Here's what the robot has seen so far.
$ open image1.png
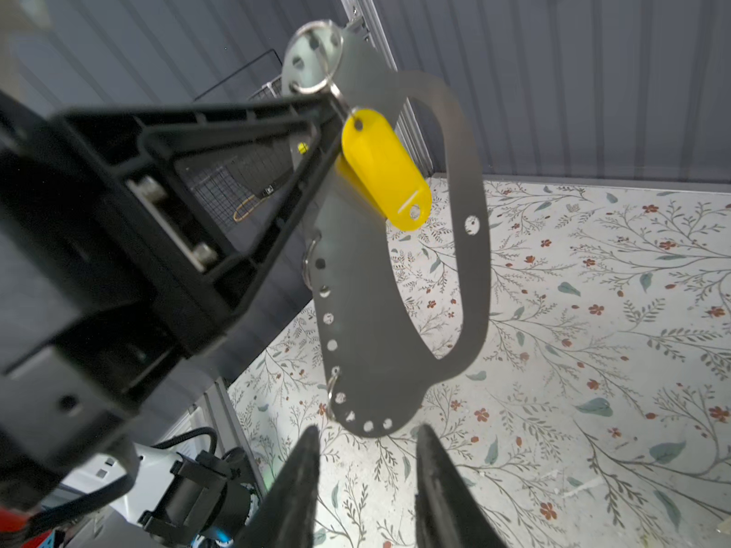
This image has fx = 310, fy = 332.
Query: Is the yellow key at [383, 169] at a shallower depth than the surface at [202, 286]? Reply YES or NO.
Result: NO
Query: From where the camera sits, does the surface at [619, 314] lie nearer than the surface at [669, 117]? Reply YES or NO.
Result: YES
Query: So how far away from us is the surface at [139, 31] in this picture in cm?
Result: 49.3 cm
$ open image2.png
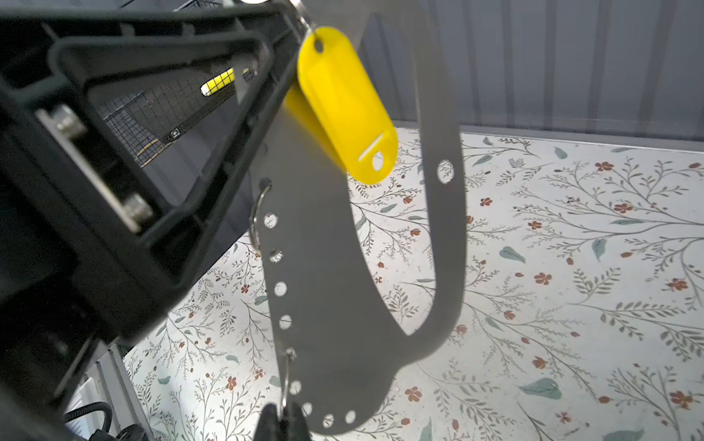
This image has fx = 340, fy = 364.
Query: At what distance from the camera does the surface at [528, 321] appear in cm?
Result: 42.4 cm
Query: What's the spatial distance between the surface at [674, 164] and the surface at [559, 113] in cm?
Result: 16.4 cm
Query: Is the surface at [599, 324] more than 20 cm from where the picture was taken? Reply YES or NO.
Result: YES
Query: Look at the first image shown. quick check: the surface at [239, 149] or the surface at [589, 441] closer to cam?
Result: The surface at [239, 149]
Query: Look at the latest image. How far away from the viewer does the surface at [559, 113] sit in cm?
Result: 62.5 cm
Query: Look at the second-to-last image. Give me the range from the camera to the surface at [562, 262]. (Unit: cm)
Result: 47.2 cm
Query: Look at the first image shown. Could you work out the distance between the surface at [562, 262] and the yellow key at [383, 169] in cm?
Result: 45.9 cm
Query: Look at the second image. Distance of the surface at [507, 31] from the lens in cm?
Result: 58.5 cm
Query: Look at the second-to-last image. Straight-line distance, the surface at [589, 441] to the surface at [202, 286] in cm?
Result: 39.7 cm
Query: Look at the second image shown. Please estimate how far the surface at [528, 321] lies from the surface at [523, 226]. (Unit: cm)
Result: 13.5 cm
